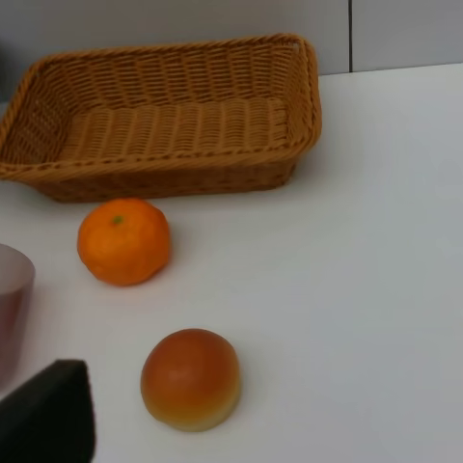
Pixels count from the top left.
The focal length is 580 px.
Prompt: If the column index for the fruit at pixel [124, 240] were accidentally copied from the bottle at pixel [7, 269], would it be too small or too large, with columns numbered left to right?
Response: Too small.

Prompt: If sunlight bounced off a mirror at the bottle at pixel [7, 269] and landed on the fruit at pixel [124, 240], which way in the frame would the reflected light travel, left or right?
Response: Right.

